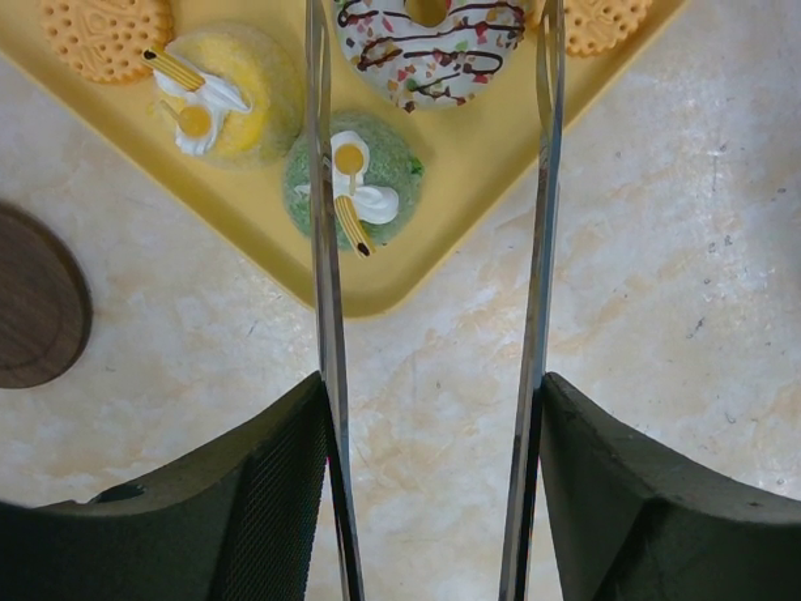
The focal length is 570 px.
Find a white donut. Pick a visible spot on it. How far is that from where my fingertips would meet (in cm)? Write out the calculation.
Where the fingertips would meet: at (434, 387), depth ≈ 14.9 cm
White donut: at (426, 65), depth ≈ 19.1 cm
Forward = object depth − fingertip depth = 19.1 − 14.9 = 4.2 cm
Right of the fingertips ≈ -0.3 cm
Down from the fingertips ≈ -10.3 cm
Total distance = √(forward² + right² + down²) = √(4.2² + (-0.3)² + (-10.3)²) = 11.1 cm
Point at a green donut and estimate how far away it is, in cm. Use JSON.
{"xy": [395, 170], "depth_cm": 21.0}
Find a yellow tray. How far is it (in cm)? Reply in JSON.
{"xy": [476, 140], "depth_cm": 22.9}
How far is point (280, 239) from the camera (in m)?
0.25
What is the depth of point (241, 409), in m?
0.28
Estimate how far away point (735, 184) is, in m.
0.23
